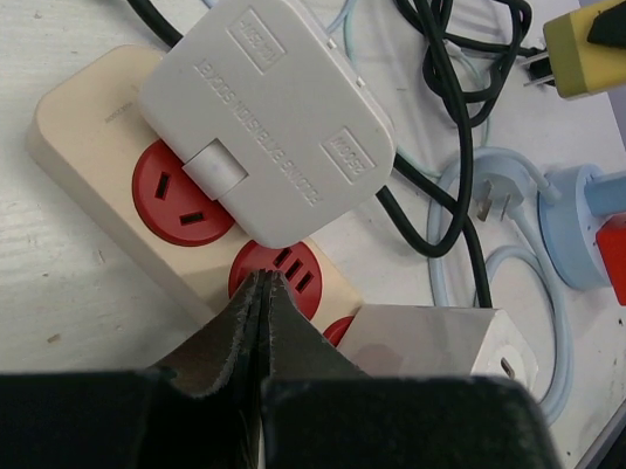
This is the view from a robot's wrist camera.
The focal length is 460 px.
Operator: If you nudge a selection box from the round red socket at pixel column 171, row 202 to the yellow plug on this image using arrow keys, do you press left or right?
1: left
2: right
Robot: 2
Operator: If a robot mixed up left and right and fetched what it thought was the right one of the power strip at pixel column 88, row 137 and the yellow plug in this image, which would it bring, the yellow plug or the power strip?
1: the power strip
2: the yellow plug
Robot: 1
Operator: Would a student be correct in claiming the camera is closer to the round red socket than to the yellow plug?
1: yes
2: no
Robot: 1
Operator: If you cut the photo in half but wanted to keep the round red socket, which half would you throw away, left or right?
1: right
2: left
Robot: 1
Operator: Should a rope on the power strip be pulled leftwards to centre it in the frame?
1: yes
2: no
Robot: 2
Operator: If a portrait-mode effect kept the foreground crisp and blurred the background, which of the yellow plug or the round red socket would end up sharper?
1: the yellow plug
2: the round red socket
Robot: 2
